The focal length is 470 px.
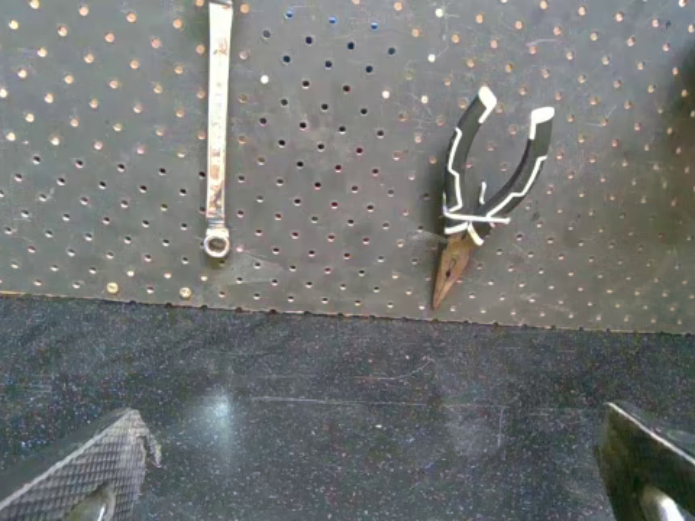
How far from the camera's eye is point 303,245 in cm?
34.5

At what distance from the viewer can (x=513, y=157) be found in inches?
12.85

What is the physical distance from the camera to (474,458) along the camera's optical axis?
27.2 cm

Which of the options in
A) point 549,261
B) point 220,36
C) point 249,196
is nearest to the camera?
point 220,36

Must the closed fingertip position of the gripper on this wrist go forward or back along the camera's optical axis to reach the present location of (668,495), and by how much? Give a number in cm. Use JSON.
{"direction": "back", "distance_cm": 2.3}

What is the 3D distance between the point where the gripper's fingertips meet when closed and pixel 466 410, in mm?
228

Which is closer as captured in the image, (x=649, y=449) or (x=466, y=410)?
(x=649, y=449)

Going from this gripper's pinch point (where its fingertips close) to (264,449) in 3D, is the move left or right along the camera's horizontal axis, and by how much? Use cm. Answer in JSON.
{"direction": "left", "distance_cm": 4.9}

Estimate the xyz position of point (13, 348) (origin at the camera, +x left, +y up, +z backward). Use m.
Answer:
(0.213, -0.056, -0.303)

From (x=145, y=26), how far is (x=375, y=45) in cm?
13.7

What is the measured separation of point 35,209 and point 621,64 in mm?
403

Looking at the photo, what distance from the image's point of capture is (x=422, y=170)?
326 millimetres

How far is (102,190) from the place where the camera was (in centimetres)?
31.8

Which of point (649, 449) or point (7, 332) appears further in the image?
point (7, 332)

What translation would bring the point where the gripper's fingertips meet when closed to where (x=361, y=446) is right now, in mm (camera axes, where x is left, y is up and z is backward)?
(-5, -71, -174)

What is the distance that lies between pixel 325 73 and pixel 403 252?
0.138 m

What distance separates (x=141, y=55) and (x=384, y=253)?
204 mm

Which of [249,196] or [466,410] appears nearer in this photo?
[466,410]

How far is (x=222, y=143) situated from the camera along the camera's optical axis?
0.305 metres

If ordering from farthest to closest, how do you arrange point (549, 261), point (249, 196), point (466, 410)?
point (549, 261) → point (249, 196) → point (466, 410)

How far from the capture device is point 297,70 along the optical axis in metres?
0.293

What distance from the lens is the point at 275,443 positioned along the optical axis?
265 millimetres

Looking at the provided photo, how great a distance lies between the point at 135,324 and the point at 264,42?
20.9 centimetres

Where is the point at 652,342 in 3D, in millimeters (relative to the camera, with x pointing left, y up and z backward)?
(-261, -70, -392)

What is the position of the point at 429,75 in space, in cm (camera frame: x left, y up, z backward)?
(-5.3, 11.8, -29.9)

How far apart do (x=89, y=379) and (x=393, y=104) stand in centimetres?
25.7

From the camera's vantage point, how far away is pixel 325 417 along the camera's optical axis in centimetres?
28.5
